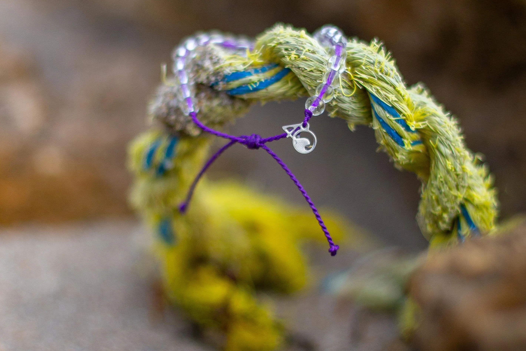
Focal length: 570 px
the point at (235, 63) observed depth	20cm
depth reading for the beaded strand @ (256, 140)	19cm
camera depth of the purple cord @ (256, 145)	19cm
